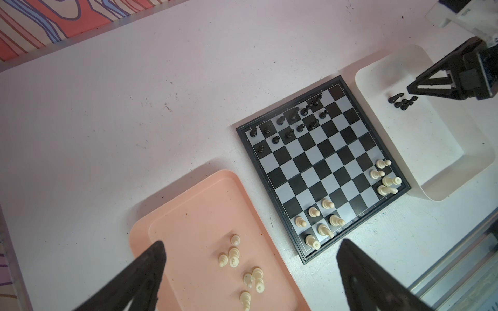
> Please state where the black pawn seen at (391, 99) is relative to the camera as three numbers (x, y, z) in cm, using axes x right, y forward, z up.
(30.9, 37.9, 11.0)
